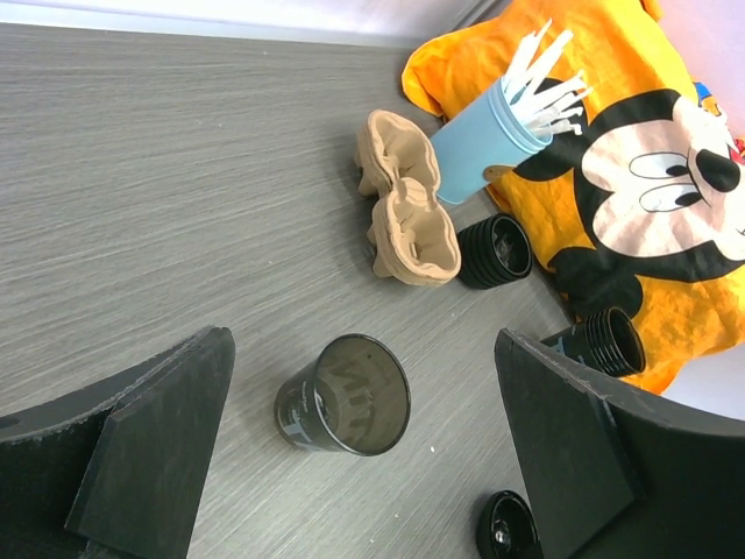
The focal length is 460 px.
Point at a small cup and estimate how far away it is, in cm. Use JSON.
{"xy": [495, 245], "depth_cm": 59.5}
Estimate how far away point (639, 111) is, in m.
0.622
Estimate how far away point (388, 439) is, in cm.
33.8
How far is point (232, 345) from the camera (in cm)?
15.5
